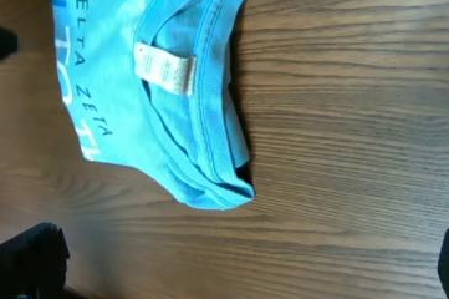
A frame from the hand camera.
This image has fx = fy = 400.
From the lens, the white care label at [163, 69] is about 11.1 in away.
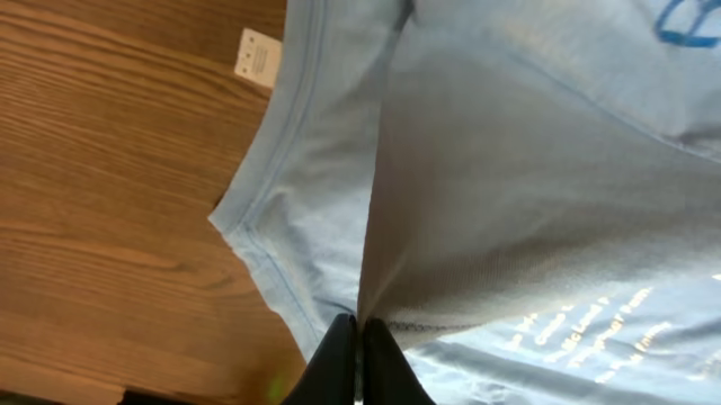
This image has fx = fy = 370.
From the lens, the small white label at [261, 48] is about 7.8 in away.
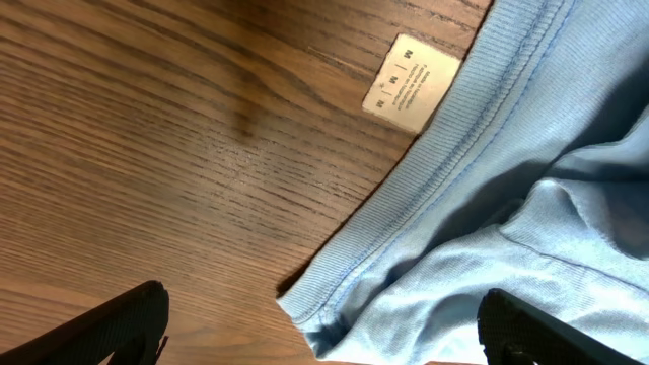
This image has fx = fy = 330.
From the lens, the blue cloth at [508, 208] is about 5.2 in away.
